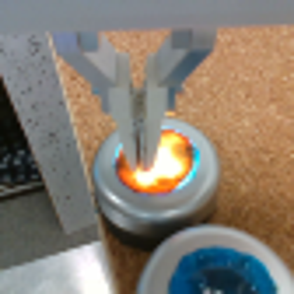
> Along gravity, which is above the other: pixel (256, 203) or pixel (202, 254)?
Pixel (202, 254)
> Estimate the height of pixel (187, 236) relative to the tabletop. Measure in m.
About 0.04 m
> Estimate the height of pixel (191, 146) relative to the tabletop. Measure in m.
About 0.04 m
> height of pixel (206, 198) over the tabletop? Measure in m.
About 0.03 m
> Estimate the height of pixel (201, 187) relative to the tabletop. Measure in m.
About 0.04 m
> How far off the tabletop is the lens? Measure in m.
About 0.19 m
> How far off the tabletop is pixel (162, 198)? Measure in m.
About 0.04 m
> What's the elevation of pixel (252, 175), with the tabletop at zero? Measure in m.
About 0.00 m
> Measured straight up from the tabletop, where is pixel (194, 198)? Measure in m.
About 0.04 m
